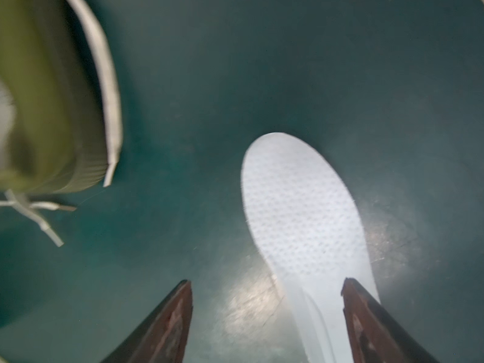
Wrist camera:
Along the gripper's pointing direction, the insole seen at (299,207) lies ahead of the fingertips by 7.7 centimetres.
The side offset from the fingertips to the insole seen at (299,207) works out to 3.1 centimetres to the right.
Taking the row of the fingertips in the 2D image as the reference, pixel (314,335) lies below it.
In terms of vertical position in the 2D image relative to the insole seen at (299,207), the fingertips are further down.
